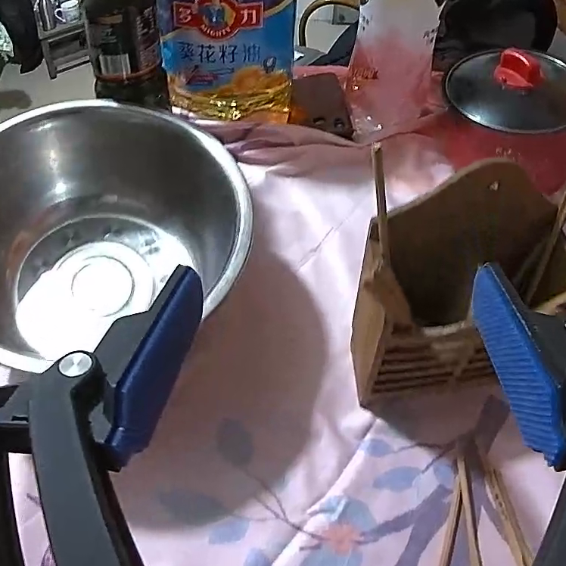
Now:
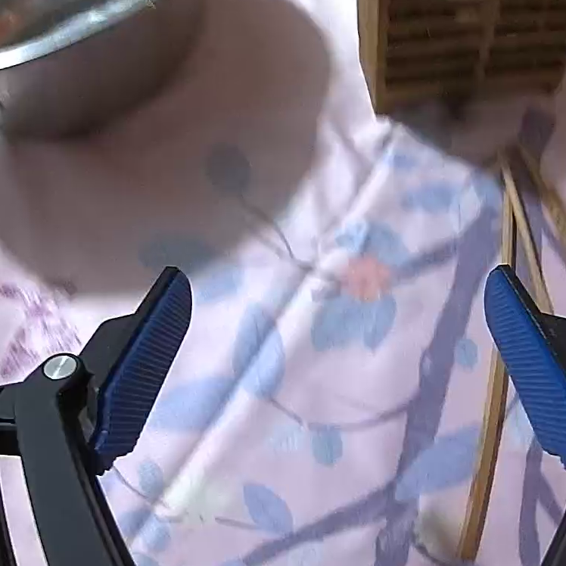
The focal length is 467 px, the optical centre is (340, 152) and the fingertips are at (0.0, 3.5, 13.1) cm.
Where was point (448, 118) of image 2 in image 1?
[419, 409]
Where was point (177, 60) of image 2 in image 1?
[192, 338]
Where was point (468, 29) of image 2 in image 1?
[446, 362]
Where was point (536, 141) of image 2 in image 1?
[490, 428]
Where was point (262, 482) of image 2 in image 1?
out of view
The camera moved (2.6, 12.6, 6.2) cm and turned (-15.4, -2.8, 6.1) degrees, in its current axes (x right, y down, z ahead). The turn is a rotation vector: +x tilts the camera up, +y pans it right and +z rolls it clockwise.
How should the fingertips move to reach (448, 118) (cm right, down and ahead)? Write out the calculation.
Match in image 1: (419, 409)
Lens distortion: too large to triangulate
Estimated depth ≈ 30.4 cm
Right of the camera ≈ 7.2 cm
Down from the camera ≈ -2.3 cm
From the fingertips = (right, down, depth) − fingertips = (7.2, -2.3, 30.4) − (0.0, 3.5, 13.1) = (7.2, -5.8, 17.3) cm
Between the fingers? no
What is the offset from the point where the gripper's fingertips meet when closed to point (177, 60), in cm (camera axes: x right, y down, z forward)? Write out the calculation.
Match in image 1: (192, 338)
Lens distortion: too large to triangulate
Estimated depth ≈ 32.1 cm
Right of the camera ≈ -11.8 cm
Down from the camera ≈ -6.7 cm
From the fingertips = (right, down, depth) − fingertips = (-11.8, -6.7, 32.1) − (0.0, 3.5, 13.1) = (-11.8, -10.2, 19.0) cm
Between the fingers? no
